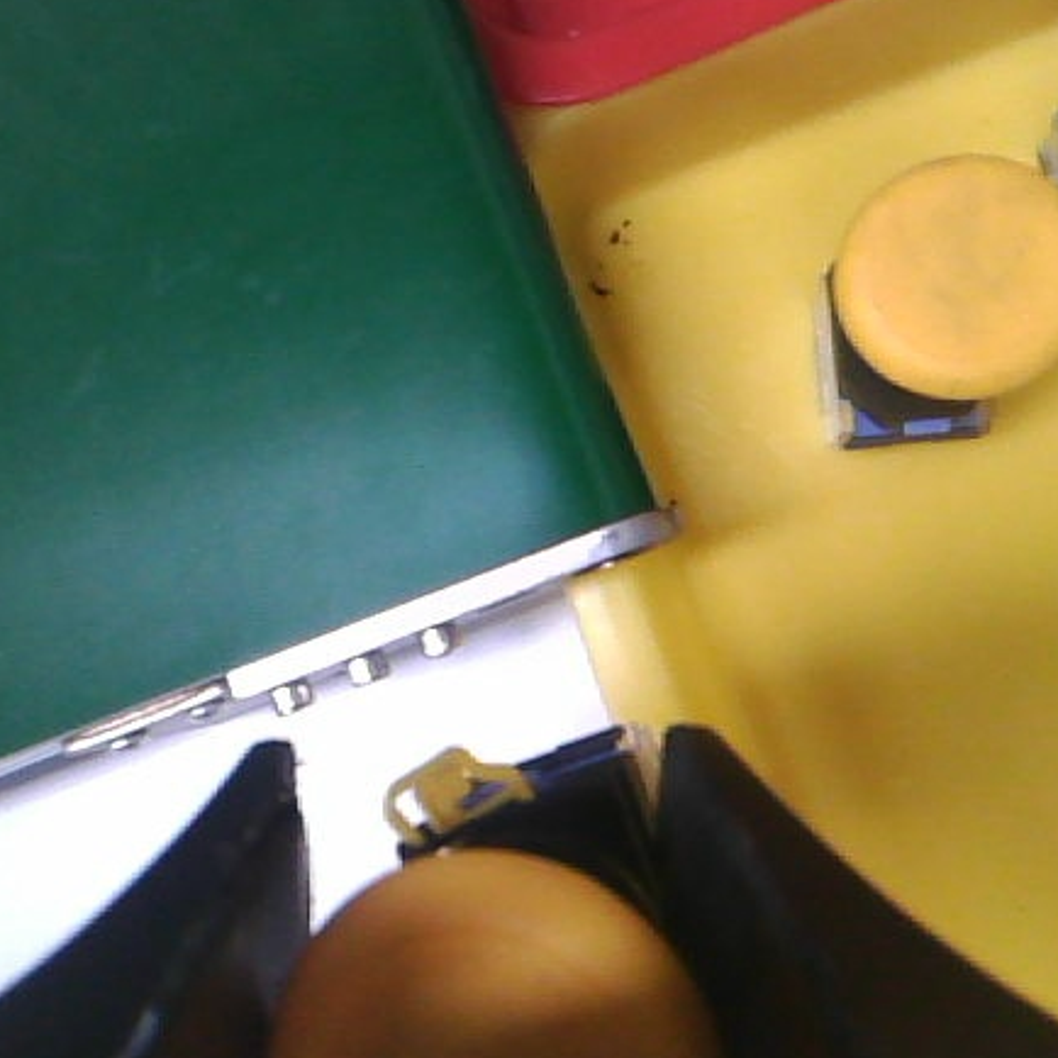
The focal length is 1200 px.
left or right: which way must the yellow tray at x=983, y=649 shift to be centred horizontally in the frame? Left.
Estimate the width of the yellow button at x=966, y=266: is it above 7.6 centimetres? (yes/no) No.
Should the yellow tray at x=983, y=649 go down or up in the frame in order to reach the yellow button at x=966, y=266? Up.
which way should the yellow button at x=966, y=266 move sideways to be horizontally centered in the image? one word please. Left.
